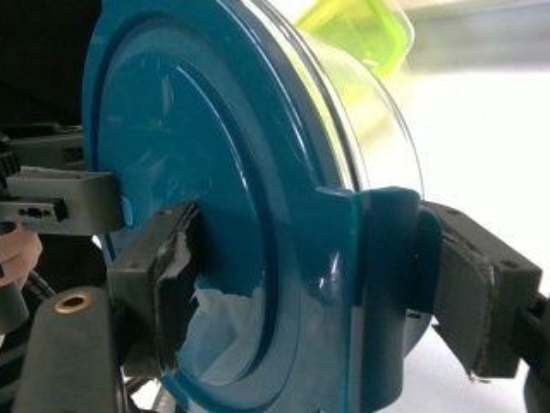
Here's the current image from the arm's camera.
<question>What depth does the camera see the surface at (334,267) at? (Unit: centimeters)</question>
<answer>Estimated at 7.0 cm.</answer>
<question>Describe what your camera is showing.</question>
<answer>Dark gripper jaws are at a clear round container with a blue lid, with a bright green item behind it on a pale surface.</answer>
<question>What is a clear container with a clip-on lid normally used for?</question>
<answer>Storing food</answer>
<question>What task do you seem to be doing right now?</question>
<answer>Handling a lidded container</answer>
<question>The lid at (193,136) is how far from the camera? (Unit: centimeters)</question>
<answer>Estimated at 9.4 cm.</answer>
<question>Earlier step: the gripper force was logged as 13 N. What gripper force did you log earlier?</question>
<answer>13 N</answer>
